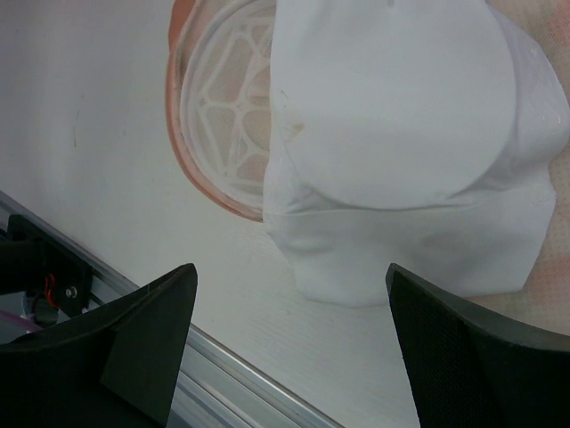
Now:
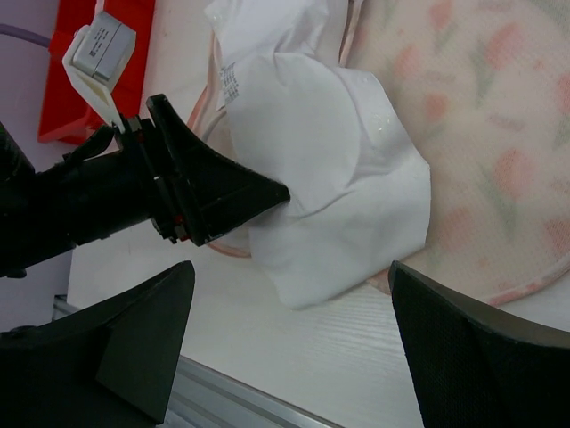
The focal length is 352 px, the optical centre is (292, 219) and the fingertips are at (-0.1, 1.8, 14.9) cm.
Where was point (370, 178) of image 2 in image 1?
[481, 193]
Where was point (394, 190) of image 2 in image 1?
[507, 215]
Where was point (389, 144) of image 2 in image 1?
[534, 157]
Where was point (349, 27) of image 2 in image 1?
out of view
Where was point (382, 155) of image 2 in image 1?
[514, 169]
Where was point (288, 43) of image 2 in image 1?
out of view
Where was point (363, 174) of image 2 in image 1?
[478, 186]
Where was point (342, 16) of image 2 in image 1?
out of view
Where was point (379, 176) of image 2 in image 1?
[492, 193]
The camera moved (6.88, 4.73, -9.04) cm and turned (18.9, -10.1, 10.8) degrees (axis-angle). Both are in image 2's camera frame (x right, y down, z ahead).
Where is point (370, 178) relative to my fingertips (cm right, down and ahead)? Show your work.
Match in image 1: (481, 193)
Lens distortion: small
With the camera's turn undone = (481, 193) rotated by (-18.9, 10.1, -10.8) degrees = (576, 268)
Disparity in x = 576 - 370 = 206 px
Pixels from centre = 576 - 292 = 284 px
Depth = (focal length × move right - pixels from centre × move ahead) / disparity = (352 × 6.88 - 284 × (-9.04)) / 206 = (2421.76 - (-2567.36)) / 206 = 4989.12 / 206 = 24.2 cm
Right of the camera = (x - centre x) × depth / focal length = (370 - 292) × 24.2 / 352 = 5.4 cm
Down from the camera = (y - centre y) × depth / focal length = (178 - 219) × 24.2 / 352 = -2.8 cm
Offset = (right, down, depth) - fingertips = (5.4, -2.8, 24.2) - (-0.1, 1.8, 14.9) = (5.5, -4.6, 9.3) cm
Between the fingers? no
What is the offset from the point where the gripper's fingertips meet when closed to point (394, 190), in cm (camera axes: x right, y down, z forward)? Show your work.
Match in image 1: (507, 215)
Lens distortion: small
With the camera's turn undone = (507, 215) rotated by (-18.9, 10.1, -10.8) degrees = (620, 287)
Disparity in x = 620 - 394 = 226 px
Pixels from centre = 620 - 292 = 328 px
Depth = (focal length × move right - pixels from centre × move ahead) / disparity = (352 × 6.88 - 328 × (-9.04)) / 226 = (2421.76 - (-2965.12)) / 226 = 5386.88 / 226 = 23.8 cm
Right of the camera = (x - centre x) × depth / focal length = (394 - 292) × 23.8 / 352 = 6.9 cm
Down from the camera = (y - centre y) × depth / focal length = (190 - 219) × 23.8 / 352 = -2.0 cm
Offset = (right, down, depth) - fingertips = (6.9, -2.0, 23.8) - (-0.1, 1.8, 14.9) = (7.0, -3.8, 8.9) cm
Between the fingers? no
